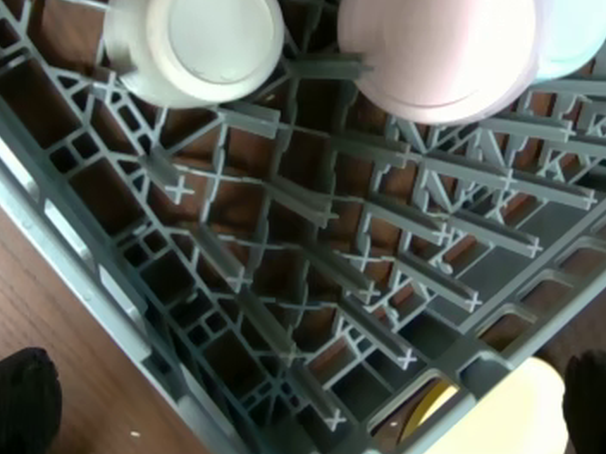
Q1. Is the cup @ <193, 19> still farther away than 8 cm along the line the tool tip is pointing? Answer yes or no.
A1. yes

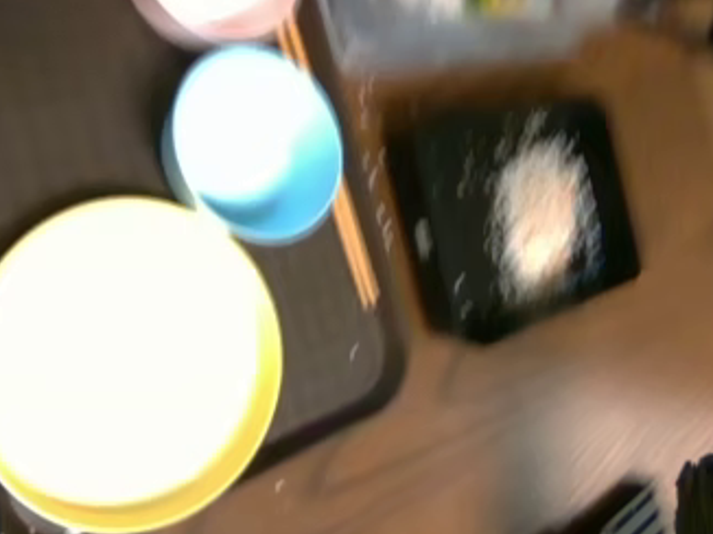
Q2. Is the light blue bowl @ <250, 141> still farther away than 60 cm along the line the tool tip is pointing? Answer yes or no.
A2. no

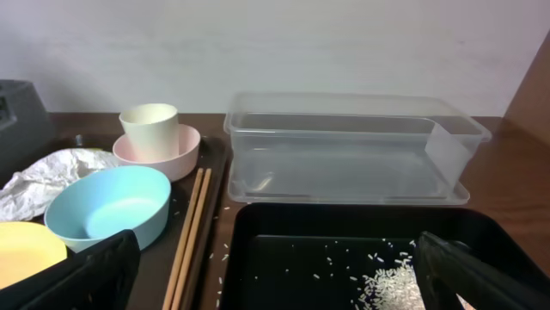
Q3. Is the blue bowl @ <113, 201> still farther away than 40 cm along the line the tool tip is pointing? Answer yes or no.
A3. no

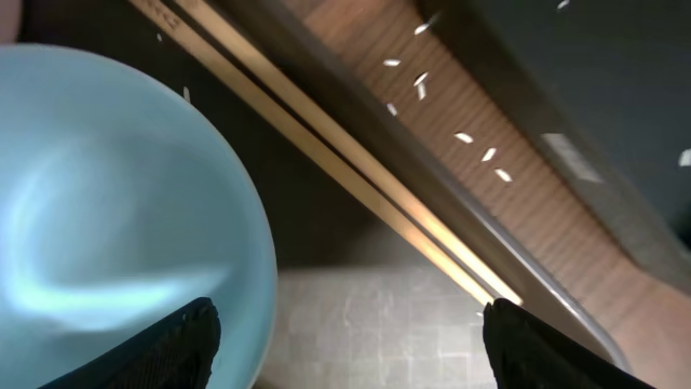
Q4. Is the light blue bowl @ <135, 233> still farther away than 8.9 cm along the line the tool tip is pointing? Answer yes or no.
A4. no

